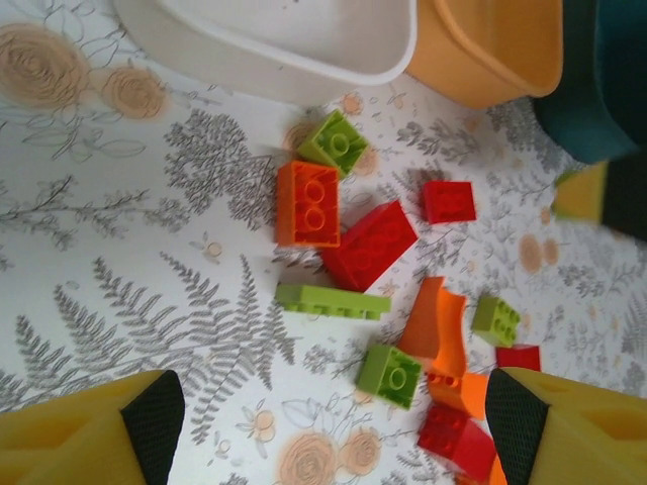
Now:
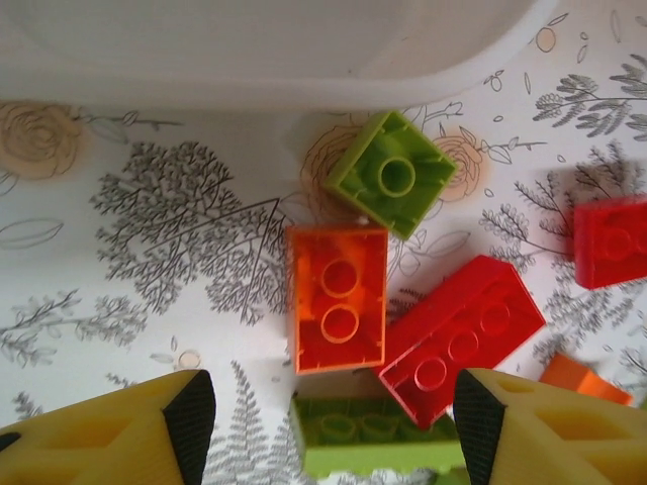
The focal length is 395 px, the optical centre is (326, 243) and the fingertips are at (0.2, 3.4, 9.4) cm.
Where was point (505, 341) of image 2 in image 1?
[399, 246]
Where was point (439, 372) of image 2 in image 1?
[367, 260]
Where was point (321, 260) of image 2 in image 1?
[304, 180]
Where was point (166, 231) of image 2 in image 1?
[207, 163]
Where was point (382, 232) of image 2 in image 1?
[335, 170]
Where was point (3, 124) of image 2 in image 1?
[120, 83]
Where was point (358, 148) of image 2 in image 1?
[321, 126]
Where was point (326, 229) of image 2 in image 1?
[306, 164]
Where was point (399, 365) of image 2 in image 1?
[346, 254]
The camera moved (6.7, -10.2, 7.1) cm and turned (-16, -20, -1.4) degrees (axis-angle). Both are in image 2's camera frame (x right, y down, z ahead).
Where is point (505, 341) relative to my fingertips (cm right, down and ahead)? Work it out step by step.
In image 1: (399, 246)
Lens distortion: small
With the camera's turn undone = (399, 246) rotated by (16, 20, 1.4) degrees = (567, 128)
Parallax in y = 128 - 341 = -213 px
Pixels from centre = 128 - 243 = -115 px
Depth = (focal length · move down - pixels from centre · move ahead) / parallax = (395 · (-10.2) - (-115) · 7.1) / (-213) = (-4029 - (-816.5)) / (-213) = -3212.5 / (-213) = 15.1 cm
Right of the camera = (x - centre x) · depth / focal length = (505 - 326) · 15.1 / 395 = 6.8 cm
Down from the camera = (y - centre y) · depth / focal length = (341 - 243) · 15.1 / 395 = 3.7 cm
Offset = (right, down, depth) - fingertips = (6.8, 3.7, 15.1) - (0.2, 3.4, 9.4) = (6.6, 0.3, 5.7) cm
Would closing now pinch that exact spot? no
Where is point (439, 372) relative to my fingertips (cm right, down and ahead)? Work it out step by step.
In image 1: (367, 260)
Lens distortion: small
With the camera's turn undone = (367, 260) rotated by (16, 20, 1.4) degrees = (524, 145)
Parallax in y = 145 - 372 = -227 px
Pixels from centre = 145 - 243 = -98 px
Depth = (focal length · move down - pixels from centre · move ahead) / parallax = (395 · (-10.2) - (-98) · 7.1) / (-227) = (-4029 - (-695.8)) / (-227) = -3333.2 / (-227) = 14.7 cm
Right of the camera = (x - centre x) · depth / focal length = (439 - 326) · 14.7 / 395 = 4.2 cm
Down from the camera = (y - centre y) · depth / focal length = (372 - 243) · 14.7 / 395 = 4.8 cm
Offset = (right, down, depth) - fingertips = (4.2, 4.8, 14.7) - (0.2, 3.4, 9.4) = (4.0, 1.4, 5.3) cm
Would closing now pinch that exact spot? no
